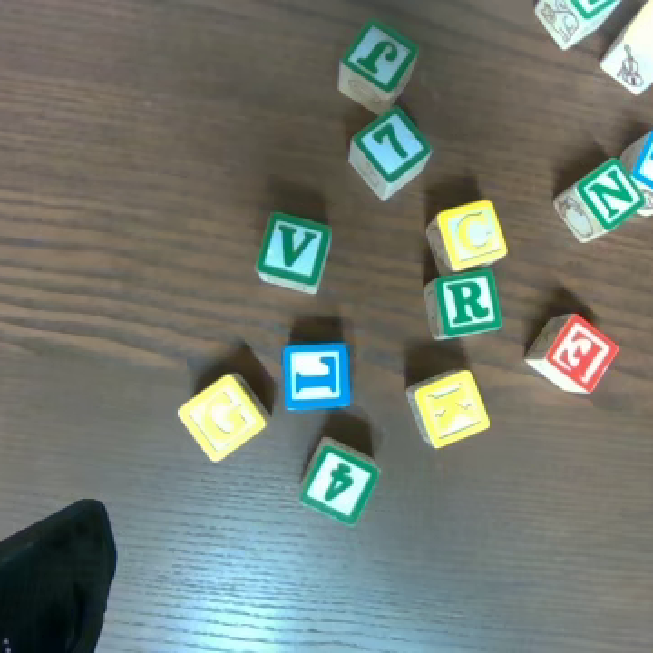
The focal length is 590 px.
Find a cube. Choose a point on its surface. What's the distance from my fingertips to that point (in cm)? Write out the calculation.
Where the fingertips would meet: at (389, 536), depth ≈ 9.5 cm
Cube: at (387, 146), depth ≈ 28.9 cm
Forward = object depth - fingertip depth = 28.9 - 9.5 = 19.4 cm
Right of the fingertips ≈ -0.3 cm
Down from the fingertips ≈ -12.3 cm
Straight-line distance = sqrt(forward^2 + right^2 + down^2) = sqrt(19.4^2 + (-0.3)^2 + (-12.3)^2) = 23.0 cm
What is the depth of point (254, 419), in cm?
27.2
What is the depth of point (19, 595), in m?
0.076
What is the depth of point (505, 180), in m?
0.328
